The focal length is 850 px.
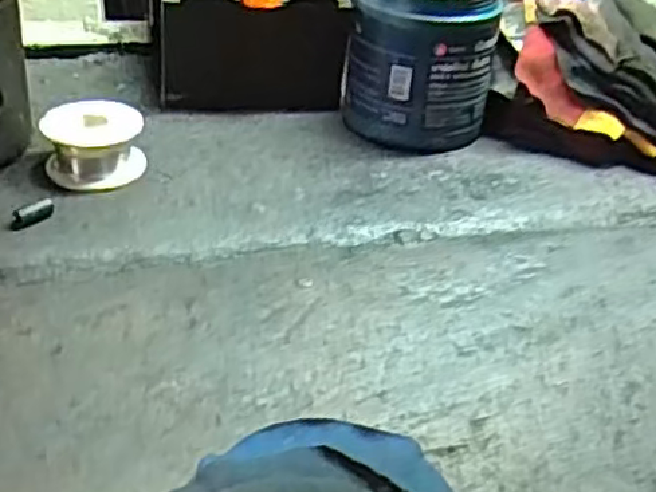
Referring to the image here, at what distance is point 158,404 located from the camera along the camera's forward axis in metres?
0.356

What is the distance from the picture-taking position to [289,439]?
1.107 feet

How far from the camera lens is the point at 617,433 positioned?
35.5 cm

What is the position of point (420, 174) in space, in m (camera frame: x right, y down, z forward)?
(0.056, -0.043, 0.513)

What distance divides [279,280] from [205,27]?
0.642 ft

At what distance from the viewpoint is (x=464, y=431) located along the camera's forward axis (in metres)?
0.348

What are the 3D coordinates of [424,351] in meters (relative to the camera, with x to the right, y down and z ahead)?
(0.044, 0.048, 0.385)

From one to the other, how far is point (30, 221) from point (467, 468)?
0.819 ft

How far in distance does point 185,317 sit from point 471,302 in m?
0.138

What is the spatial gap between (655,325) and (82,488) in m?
0.276

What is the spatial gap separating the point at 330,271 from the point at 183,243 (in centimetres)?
7.9

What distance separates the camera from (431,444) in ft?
1.118

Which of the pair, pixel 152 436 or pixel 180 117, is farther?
pixel 180 117

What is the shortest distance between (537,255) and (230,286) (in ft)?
0.544

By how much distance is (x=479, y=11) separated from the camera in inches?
19.61

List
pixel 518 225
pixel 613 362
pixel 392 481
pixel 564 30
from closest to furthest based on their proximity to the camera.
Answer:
pixel 392 481
pixel 613 362
pixel 518 225
pixel 564 30

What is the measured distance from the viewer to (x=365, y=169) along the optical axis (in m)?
0.514

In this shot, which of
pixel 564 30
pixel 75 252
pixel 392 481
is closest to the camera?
pixel 392 481

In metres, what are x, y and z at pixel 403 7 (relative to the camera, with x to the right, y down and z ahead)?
(0.045, -0.143, 0.508)

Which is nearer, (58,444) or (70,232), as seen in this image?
(58,444)

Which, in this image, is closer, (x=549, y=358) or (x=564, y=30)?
(x=549, y=358)

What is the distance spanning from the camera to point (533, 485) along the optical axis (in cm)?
32.9

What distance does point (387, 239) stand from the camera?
0.455 m
